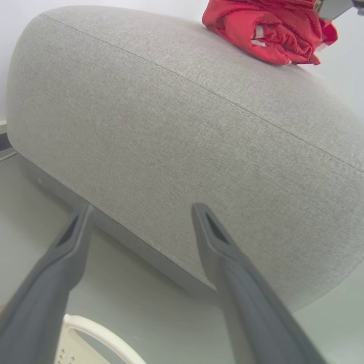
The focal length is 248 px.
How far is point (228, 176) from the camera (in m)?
0.271
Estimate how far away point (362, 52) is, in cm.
122.5
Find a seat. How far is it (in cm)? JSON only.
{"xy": [177, 126], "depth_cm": 28.0}
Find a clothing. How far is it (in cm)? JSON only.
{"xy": [267, 25], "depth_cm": 34.4}
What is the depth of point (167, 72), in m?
0.284
